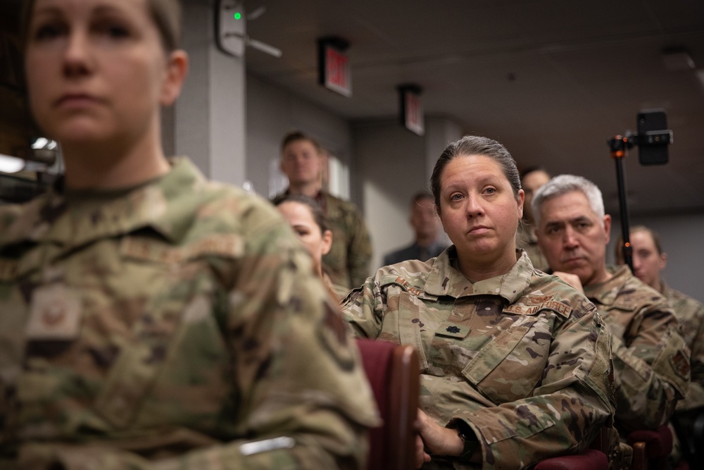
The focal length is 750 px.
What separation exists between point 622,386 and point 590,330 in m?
0.69

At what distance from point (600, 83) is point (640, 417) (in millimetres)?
5295

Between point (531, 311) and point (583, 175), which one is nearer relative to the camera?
point (531, 311)

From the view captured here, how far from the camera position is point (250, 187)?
6645 mm

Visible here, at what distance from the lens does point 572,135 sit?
934 centimetres

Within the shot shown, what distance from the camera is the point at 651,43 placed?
6.05m

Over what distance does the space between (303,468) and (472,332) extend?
1154 mm

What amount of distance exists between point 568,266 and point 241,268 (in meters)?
2.21

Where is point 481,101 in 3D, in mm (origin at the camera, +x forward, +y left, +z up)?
(7820, -1348, 1389)

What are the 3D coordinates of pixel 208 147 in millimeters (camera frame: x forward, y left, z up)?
(4379, 837, 510)

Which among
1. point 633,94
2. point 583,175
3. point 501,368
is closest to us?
point 501,368

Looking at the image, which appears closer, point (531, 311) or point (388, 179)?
point (531, 311)

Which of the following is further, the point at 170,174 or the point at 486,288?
the point at 486,288

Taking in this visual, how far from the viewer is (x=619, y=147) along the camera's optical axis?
345cm

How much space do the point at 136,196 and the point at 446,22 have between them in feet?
16.0

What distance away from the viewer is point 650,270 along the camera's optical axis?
14.6ft

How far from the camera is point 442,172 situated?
7.15 feet

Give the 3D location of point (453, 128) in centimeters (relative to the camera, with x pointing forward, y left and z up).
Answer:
(862, -117, 122)

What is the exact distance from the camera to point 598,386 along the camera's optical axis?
1.83 m

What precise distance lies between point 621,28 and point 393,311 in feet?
14.8

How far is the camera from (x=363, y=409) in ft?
2.92

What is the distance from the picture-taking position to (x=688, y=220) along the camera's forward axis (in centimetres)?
1598

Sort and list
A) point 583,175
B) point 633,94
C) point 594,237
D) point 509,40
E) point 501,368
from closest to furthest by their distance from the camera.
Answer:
point 501,368 → point 594,237 → point 509,40 → point 633,94 → point 583,175
